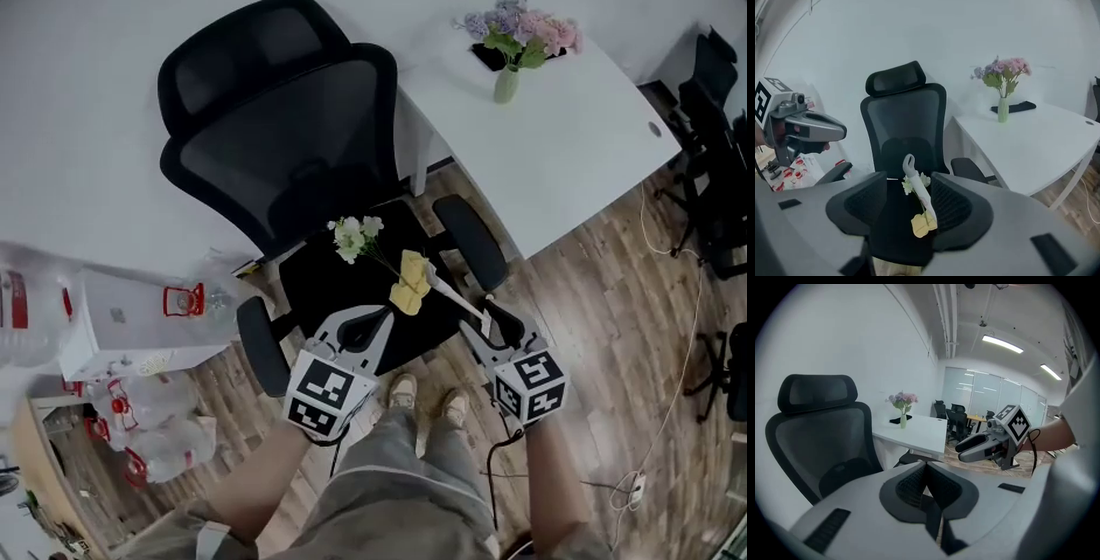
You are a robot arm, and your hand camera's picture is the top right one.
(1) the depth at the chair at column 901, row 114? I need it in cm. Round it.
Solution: 56 cm.
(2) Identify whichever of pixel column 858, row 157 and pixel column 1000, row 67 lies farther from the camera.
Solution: Pixel column 858, row 157.
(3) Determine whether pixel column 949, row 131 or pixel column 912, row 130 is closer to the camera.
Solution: Pixel column 912, row 130.
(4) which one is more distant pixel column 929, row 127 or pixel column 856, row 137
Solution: Pixel column 856, row 137.
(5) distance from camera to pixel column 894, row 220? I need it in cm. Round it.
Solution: 43 cm.
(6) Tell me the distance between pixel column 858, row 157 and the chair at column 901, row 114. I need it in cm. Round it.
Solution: 66 cm.
